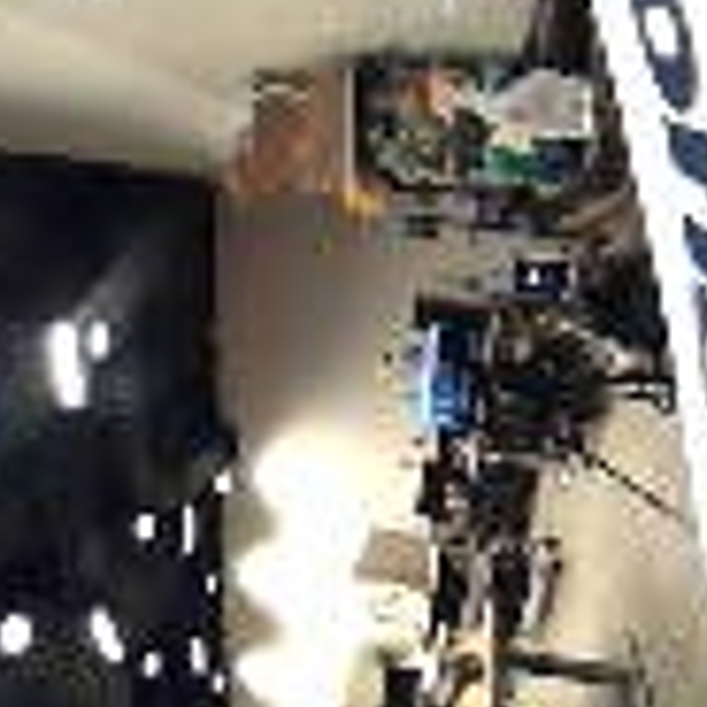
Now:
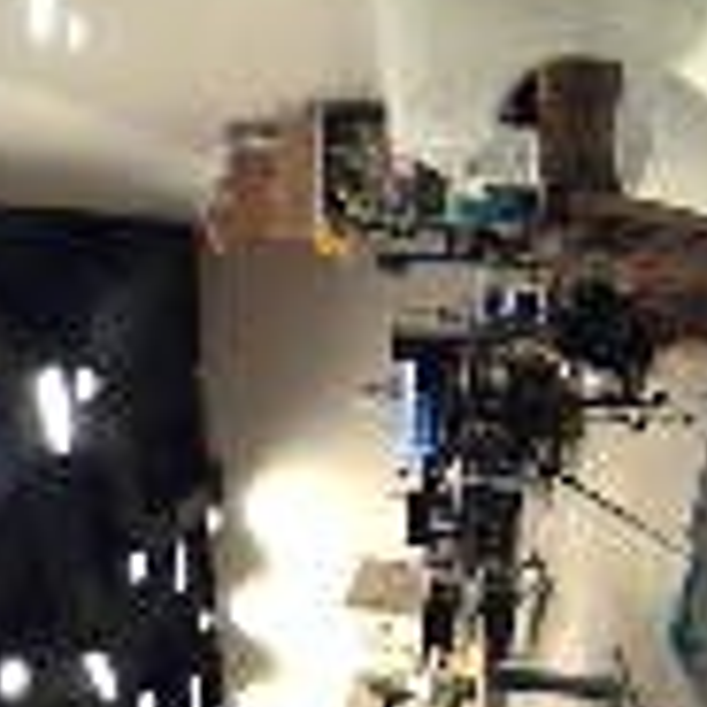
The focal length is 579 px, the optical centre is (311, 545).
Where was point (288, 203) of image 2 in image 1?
[315, 155]
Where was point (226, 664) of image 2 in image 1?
[230, 629]
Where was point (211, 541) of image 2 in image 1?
[219, 504]
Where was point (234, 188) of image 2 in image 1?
[258, 138]
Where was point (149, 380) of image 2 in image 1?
[163, 336]
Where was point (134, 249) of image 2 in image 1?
[152, 200]
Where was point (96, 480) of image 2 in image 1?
[104, 437]
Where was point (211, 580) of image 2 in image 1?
[218, 543]
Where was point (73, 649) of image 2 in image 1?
[76, 607]
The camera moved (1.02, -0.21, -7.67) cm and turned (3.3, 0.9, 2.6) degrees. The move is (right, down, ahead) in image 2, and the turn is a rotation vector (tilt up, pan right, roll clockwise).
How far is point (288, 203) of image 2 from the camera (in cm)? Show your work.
Same point in image 1: (315, 155)
Lens distortion: too large to triangulate
Depth by eye ≈ 180.7 cm
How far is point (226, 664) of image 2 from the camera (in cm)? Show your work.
Same point in image 1: (230, 629)
Lens distortion: small
Corrected for the turn = (230, 629) rotated by (-3.3, -0.9, -2.6) degrees = (225, 667)
Shift in y = 667 - 664 = 3 px, too small to triangulate
Depth by eye ≈ 638.5 cm
